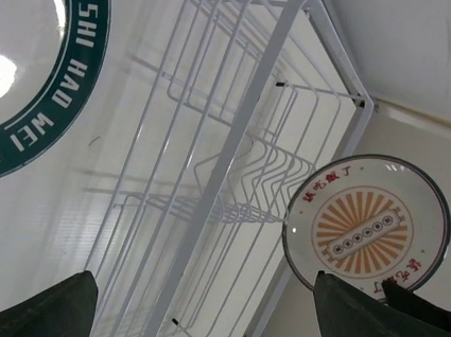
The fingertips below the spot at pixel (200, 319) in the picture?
no
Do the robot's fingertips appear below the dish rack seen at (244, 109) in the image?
yes
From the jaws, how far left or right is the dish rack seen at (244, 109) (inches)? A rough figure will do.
1 in right
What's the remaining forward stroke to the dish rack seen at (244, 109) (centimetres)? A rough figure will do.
~14 cm
